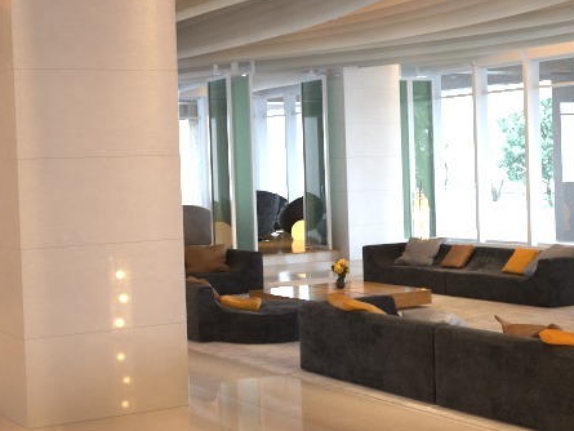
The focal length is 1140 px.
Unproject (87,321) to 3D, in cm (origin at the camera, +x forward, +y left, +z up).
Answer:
(815, 143, -76)

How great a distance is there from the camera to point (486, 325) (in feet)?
39.6

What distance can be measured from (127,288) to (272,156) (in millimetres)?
20149

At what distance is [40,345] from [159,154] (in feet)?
5.33

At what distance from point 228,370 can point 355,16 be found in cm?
754

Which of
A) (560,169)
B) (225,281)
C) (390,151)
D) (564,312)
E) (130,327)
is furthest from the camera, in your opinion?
(390,151)

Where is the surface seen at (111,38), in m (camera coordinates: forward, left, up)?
(8.20, 1.27, 1.28)

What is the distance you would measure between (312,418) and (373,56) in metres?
12.0

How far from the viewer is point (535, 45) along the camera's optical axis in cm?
1806

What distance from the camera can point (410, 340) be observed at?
8.41m

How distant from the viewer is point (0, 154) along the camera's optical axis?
26.8ft

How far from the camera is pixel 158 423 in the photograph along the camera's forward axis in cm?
799

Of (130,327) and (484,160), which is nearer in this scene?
(130,327)

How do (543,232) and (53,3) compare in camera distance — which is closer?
(53,3)

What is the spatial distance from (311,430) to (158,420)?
1.17 meters

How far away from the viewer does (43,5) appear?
793 cm

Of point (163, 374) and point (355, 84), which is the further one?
point (355, 84)

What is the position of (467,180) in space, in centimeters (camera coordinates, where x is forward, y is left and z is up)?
(2205, -347, 68)

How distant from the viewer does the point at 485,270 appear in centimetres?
1490

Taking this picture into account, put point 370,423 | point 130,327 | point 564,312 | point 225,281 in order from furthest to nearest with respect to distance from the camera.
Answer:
point 225,281
point 564,312
point 130,327
point 370,423

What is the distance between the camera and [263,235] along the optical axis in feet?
79.2

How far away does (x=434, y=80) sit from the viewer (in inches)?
882

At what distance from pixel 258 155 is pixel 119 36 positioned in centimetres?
2026
